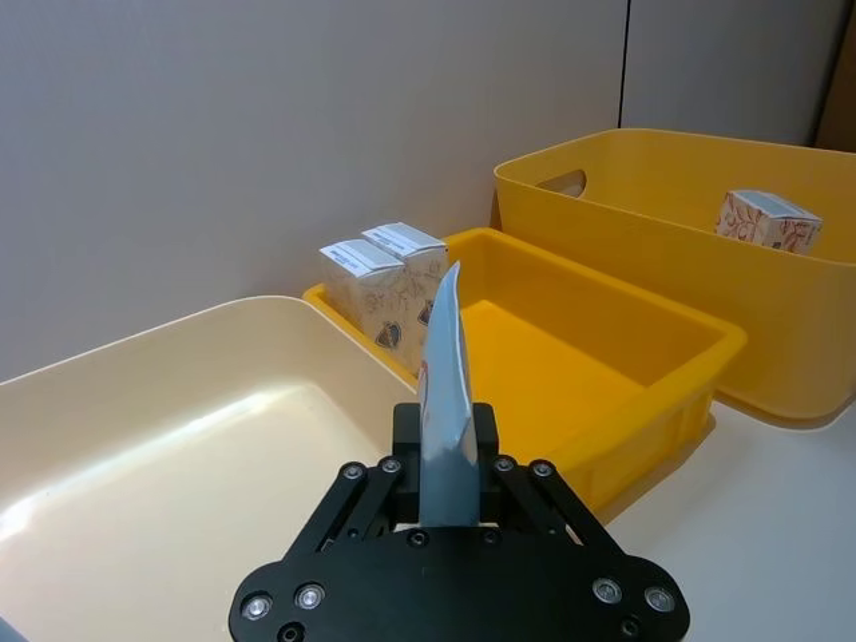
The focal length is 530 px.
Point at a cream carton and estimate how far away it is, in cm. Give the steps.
Location: (765, 220)
Edge pixels: (721, 208), (818, 233)
Span in pixels = sqrt((818 - 721)**2 + (233 - 208)**2) = 100 px
Physical span ~ 6.8 cm
Distance from the camera = focal length * physical span / span in pixels = 530 * 6.8 / 100 = 36.0 cm
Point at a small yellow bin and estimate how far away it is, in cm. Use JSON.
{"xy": [595, 371], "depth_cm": 38.9}
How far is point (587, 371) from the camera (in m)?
0.39
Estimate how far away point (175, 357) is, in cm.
35.7
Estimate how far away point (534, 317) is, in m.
0.44
